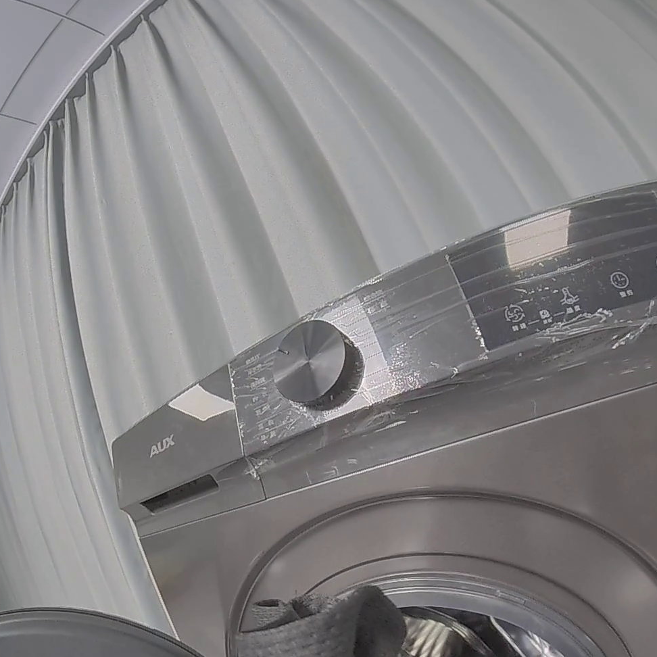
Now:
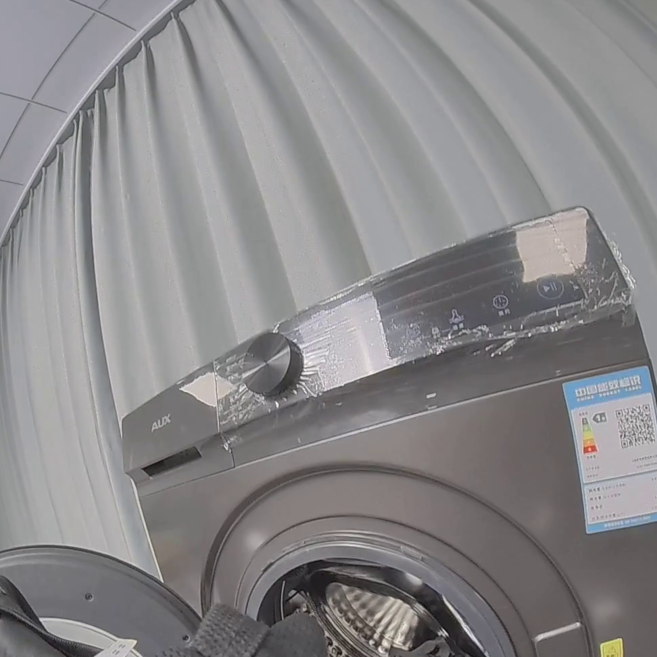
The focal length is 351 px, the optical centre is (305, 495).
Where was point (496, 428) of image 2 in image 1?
[618, 437]
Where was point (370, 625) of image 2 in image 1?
[411, 655]
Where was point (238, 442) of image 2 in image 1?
[270, 467]
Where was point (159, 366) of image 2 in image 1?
[148, 383]
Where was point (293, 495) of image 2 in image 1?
[347, 531]
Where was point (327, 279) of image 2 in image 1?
[331, 275]
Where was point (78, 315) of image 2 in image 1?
[58, 333]
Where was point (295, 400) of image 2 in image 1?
[351, 409]
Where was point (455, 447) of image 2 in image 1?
[570, 463]
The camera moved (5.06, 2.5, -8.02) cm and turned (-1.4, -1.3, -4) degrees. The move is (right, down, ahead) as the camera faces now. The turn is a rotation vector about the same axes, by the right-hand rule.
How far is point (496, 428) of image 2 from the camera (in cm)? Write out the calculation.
Match in image 1: (618, 437)
Lens distortion: too large to triangulate
Depth by eye ≈ 24.1 cm
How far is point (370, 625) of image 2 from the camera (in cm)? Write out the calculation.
Match in image 1: (411, 655)
Lens distortion: too large to triangulate
Depth by eye ≈ 67.1 cm
